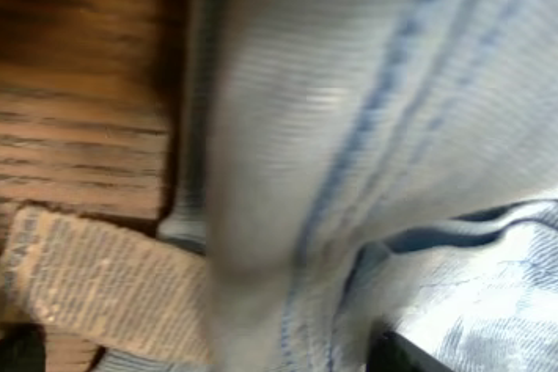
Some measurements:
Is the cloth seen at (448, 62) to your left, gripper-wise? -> no
